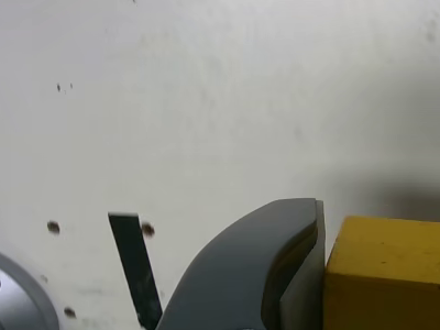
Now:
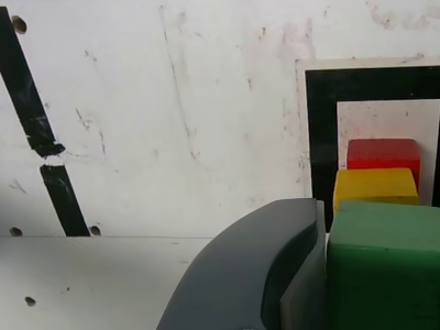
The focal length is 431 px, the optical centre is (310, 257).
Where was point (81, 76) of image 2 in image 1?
hidden
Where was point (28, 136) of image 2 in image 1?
[138, 316]
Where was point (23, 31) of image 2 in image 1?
[150, 235]
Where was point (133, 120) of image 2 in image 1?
hidden
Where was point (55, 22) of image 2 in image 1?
[183, 231]
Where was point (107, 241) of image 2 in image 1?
out of view
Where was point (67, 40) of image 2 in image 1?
[193, 246]
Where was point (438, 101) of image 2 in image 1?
out of view
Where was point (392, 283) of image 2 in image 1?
moved
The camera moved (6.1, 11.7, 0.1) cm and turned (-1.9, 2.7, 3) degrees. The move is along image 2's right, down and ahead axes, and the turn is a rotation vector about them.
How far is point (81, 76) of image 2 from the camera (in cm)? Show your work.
Match in image 1: hidden, so can't triangulate
Depth ≈ 26.0 cm
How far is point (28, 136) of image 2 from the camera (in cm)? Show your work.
Match in image 1: (138, 316)
Lens distortion: small
Without the rotation = (138, 316) rotated by (1.9, -2.7, -3) degrees = (118, 312)
Disparity in y = 312 − 136 = 176 px
Pixels from centre = 312 − 257 = 55 px
Depth = (focal length × move down − pixels from centre × move ahead) ÷ disparity = (431 × 11.7 − 55 × 0.1) ÷ 176 = (5042.7 − 5.5) ÷ 176 = 5037.2 ÷ 176 = 28.6 cm
